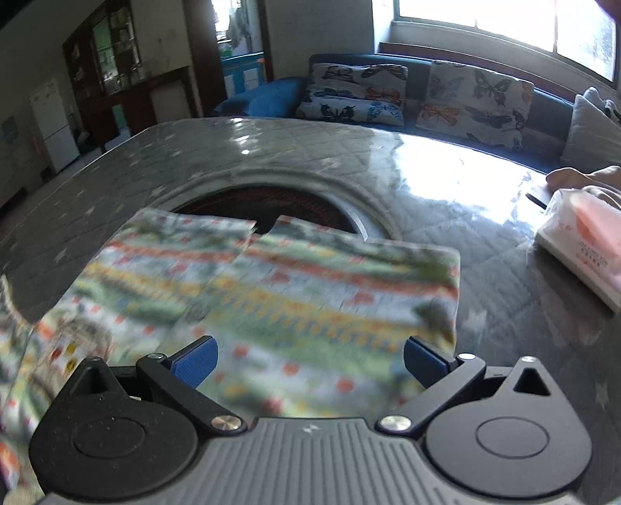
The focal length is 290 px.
Comparing pixel (354, 91) with pixel (462, 344), the object at greater depth is pixel (354, 91).
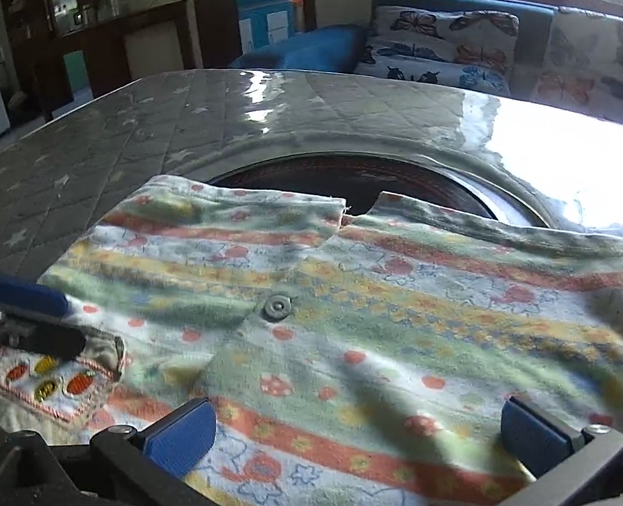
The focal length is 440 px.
Comparing pixel (467, 135) with pixel (55, 414), the object at greater depth is pixel (467, 135).
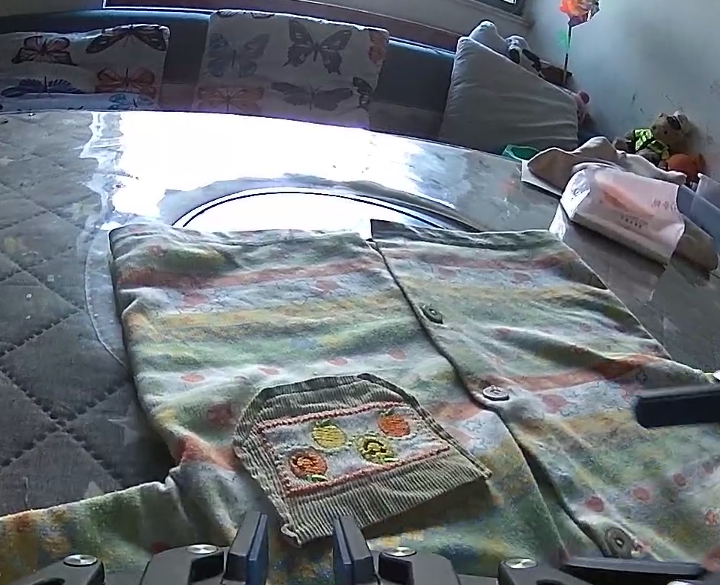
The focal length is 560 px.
Comparing pixel (225, 413) with pixel (91, 551), the object at greater depth is pixel (225, 413).
